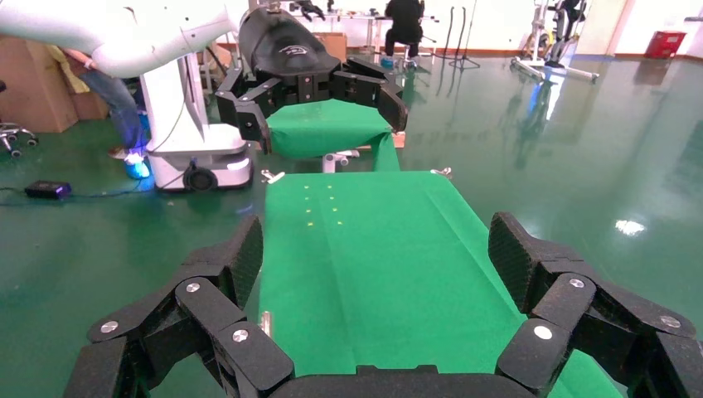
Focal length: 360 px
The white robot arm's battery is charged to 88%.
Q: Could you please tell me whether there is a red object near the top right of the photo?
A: Yes, there is.
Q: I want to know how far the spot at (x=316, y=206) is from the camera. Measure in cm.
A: 98.4
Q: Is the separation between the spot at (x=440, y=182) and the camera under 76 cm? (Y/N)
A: N
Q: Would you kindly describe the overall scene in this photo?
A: The view looks past black gripper fingers toward a surface covered in green cloth, in a large indoor room with a shiny green floor. A white robot arm with a black gripper stands on a white base at the upper left, near cardboard boxes. In the background there are people, a white table and other equipment.
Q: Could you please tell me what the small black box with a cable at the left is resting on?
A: The floor.
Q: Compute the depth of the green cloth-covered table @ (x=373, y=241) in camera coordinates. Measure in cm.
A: 85.4
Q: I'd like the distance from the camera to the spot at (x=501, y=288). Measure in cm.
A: 72.6
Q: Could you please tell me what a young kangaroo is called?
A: A young kangaroo is called a joey.
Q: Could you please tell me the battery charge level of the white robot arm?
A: The white robot arm's battery is charged to 88%.
